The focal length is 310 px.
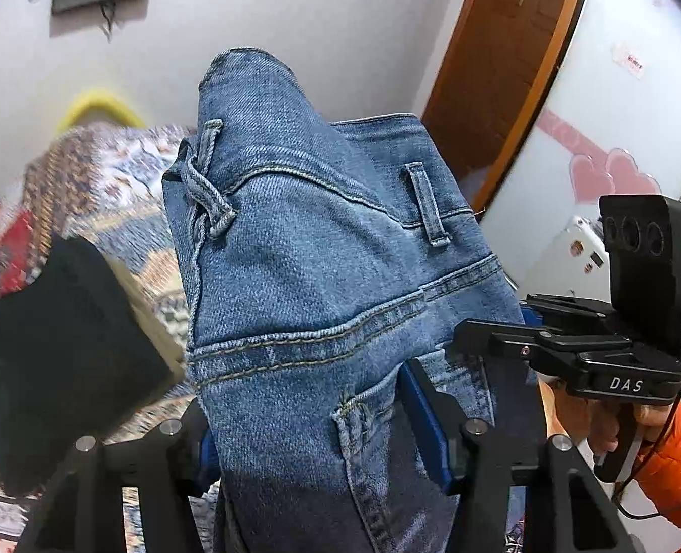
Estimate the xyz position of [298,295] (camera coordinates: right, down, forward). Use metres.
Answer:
(-0.013, 0.006, 0.094)

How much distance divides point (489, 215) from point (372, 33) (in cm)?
123.9

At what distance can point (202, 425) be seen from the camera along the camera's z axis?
0.077 m

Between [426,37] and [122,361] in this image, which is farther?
[426,37]

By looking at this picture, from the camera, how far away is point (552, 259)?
891mm

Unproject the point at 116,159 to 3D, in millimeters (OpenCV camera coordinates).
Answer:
(-412, -225, 435)

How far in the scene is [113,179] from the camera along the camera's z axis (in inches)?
16.26

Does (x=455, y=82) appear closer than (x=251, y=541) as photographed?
No

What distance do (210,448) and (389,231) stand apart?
118 mm

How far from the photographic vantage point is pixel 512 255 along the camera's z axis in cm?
132.2

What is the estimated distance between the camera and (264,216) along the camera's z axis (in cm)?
9.8

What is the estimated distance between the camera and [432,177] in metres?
0.175

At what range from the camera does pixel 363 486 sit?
9.3 centimetres

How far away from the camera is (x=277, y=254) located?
0.095 m

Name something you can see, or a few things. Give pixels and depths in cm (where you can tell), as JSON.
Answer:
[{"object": "white fridge", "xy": [624, 89]}, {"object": "wooden door", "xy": [498, 65], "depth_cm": 139.7}]

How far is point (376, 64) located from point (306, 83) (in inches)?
20.42

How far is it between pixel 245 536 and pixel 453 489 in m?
0.064
